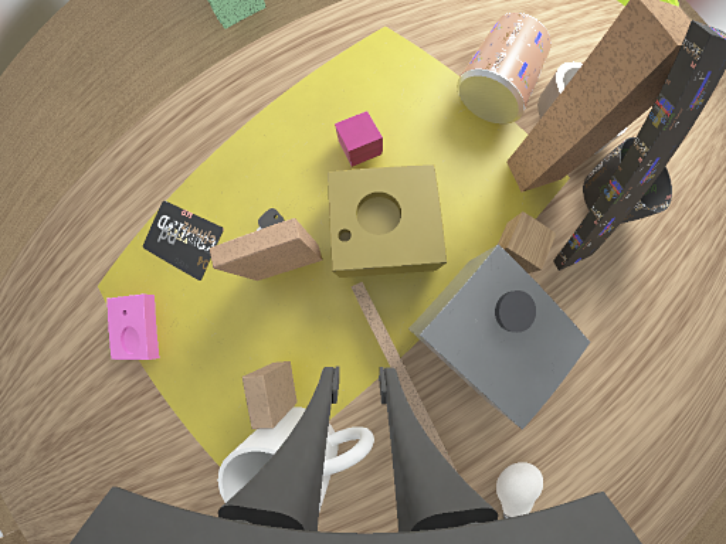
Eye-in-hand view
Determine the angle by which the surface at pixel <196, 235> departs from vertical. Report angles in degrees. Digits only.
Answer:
90
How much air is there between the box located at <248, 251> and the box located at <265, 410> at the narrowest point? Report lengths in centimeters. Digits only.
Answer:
7
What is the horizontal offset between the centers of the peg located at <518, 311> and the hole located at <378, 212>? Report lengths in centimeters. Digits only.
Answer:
11
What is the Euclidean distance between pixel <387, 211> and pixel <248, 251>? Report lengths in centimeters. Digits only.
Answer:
11
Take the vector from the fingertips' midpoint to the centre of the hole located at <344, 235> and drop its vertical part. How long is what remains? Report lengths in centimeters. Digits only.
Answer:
8
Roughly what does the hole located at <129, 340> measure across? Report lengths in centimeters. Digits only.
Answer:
3
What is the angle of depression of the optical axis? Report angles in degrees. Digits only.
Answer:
82
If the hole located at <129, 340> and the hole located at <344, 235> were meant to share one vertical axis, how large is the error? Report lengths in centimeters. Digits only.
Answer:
23
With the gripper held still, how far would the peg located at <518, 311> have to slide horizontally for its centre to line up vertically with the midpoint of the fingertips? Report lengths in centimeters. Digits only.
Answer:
9
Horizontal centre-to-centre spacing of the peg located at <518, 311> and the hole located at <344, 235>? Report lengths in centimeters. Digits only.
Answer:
12
